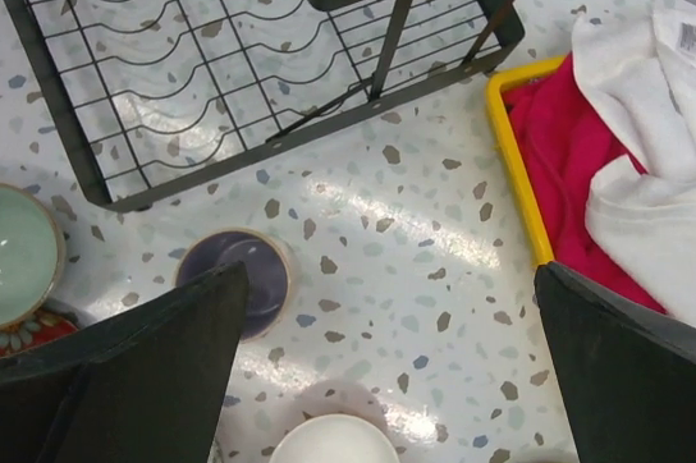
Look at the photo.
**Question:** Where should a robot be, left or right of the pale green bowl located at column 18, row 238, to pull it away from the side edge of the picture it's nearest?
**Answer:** right

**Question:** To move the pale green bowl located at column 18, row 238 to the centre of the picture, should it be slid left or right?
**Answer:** right

